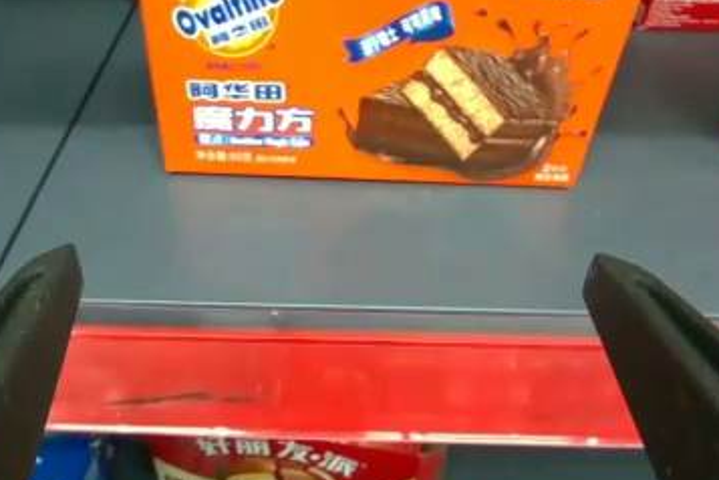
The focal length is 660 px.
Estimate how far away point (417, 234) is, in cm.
26.3
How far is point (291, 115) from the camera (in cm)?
27.3
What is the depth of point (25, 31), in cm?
40.7
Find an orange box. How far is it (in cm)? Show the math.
Position in the image: (385, 49)
Edge pixels: (152, 57), (619, 57)
Size in the image = 619 - 152 = 467 px
Real size ≈ 17.6 cm
Distance = focal length × real size / size in the image = 660 × 17.6 / 467 = 24.9 cm
